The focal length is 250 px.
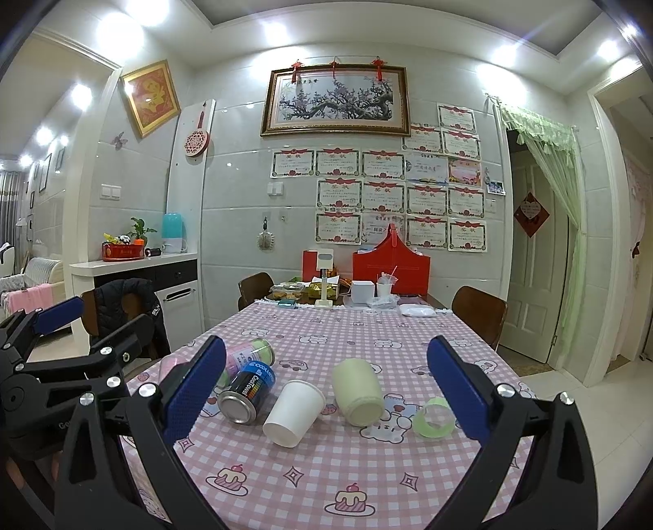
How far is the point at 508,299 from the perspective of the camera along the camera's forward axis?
206.4 cm

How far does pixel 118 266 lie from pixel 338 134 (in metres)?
1.480

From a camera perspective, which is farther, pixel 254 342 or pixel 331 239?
pixel 331 239

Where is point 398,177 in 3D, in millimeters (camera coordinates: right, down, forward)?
(452, -546, 1432)

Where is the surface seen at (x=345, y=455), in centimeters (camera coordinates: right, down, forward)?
(2.7, 25.8, 27.4)

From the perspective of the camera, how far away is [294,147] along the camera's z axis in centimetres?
150.2

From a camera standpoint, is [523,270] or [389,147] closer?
[389,147]

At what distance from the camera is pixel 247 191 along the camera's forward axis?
157.5 cm

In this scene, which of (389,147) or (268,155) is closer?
(389,147)

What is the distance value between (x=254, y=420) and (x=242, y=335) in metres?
0.388

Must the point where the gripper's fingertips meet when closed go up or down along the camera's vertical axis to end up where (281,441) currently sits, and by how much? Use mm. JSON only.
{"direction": "down", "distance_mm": 205}

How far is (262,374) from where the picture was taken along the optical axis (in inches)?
15.28

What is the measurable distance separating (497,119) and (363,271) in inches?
59.07

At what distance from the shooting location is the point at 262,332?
719 millimetres

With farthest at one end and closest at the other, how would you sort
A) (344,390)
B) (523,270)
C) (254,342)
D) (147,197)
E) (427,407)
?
(523,270) → (147,197) → (254,342) → (344,390) → (427,407)

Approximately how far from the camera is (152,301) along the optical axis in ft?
3.260

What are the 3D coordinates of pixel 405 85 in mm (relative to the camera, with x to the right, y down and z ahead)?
(551, -1235, 1330)

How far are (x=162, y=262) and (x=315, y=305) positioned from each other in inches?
38.81

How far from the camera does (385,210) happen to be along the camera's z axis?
4.814ft

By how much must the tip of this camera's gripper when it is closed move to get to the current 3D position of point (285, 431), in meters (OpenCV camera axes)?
(-0.052, 0.179, 0.146)

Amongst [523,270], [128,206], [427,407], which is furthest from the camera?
[523,270]

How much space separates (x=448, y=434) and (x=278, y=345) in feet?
1.548

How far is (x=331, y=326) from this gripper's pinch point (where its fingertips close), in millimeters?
692

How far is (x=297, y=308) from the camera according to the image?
38.89 inches

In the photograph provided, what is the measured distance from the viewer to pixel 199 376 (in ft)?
0.276

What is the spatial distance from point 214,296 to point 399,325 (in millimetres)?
1357

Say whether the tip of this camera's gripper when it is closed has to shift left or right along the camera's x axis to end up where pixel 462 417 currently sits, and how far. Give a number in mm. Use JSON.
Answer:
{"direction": "right", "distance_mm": 50}
